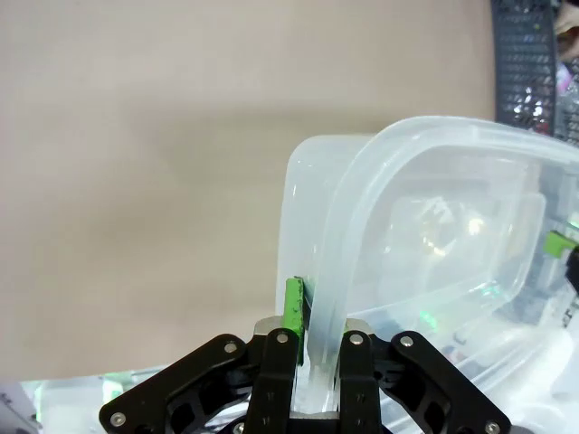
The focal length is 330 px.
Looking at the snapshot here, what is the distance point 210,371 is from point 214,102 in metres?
0.272

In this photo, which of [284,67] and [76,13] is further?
[284,67]

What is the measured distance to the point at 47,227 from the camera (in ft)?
0.879

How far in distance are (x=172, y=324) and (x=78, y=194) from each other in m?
0.184

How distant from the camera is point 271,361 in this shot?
96 millimetres

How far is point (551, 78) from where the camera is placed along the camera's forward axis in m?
0.348

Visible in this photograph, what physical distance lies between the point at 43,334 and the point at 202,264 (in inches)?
8.65

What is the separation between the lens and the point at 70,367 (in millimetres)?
319

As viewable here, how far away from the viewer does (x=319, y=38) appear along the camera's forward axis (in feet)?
1.059

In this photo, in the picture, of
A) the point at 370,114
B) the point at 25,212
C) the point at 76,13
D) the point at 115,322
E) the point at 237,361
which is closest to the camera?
the point at 237,361

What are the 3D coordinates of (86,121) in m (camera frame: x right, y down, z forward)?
(-0.191, -0.094, 0.257)

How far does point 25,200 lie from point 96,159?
89 millimetres

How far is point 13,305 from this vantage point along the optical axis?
0.268 metres

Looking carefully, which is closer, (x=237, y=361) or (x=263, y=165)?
(x=237, y=361)

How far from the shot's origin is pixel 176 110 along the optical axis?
0.955ft

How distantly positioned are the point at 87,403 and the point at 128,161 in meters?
0.407

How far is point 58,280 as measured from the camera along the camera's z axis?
0.287 meters

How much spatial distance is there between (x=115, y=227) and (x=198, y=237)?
0.090m

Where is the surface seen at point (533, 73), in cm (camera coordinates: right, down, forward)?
(38.6, -23.5, 37.8)

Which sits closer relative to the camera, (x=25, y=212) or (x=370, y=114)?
(x=25, y=212)

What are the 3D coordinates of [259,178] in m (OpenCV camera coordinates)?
(-0.033, -0.046, 0.348)

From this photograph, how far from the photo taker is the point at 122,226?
0.303m

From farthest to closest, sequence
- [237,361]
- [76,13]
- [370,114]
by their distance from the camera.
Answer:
[370,114], [76,13], [237,361]
